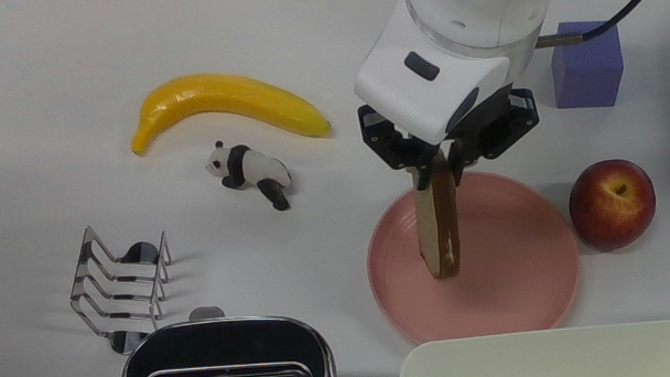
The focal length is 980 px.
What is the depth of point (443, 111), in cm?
58.2
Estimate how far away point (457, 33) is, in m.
0.571
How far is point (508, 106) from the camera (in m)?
0.708
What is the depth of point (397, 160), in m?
0.743
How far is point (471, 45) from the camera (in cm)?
57.6
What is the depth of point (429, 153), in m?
0.734
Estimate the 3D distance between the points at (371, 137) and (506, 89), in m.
0.108
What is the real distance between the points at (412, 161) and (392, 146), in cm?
3.9
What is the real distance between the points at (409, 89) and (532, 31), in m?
0.082
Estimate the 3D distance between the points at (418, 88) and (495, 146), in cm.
17.7
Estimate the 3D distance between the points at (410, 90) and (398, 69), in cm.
1.5
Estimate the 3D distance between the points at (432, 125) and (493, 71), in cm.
5.1
